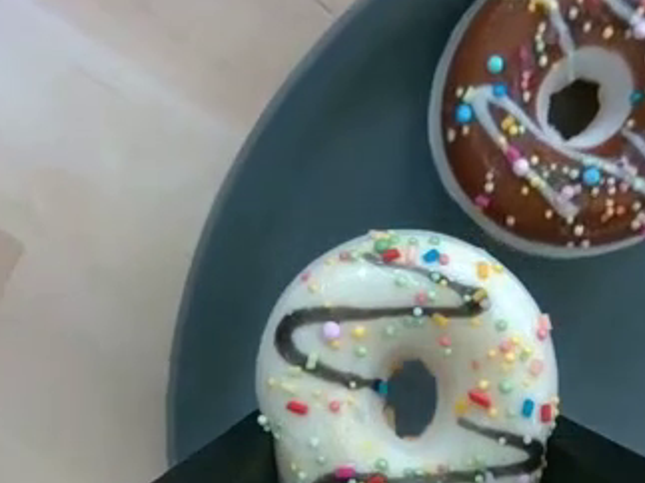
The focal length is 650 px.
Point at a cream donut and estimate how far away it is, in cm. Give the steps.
Location: (406, 296)
Endpoints: (260, 417), (555, 382)
Size in the image = √((555 - 260)² + (417 - 382)²) = 297 px
Actual size ≈ 4.4 cm
Distance = focal length × actual size / size in the image = 650 × 4.4 / 297 = 9.6 cm
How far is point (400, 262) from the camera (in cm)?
9.4
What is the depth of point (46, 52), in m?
0.13
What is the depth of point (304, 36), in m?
0.12
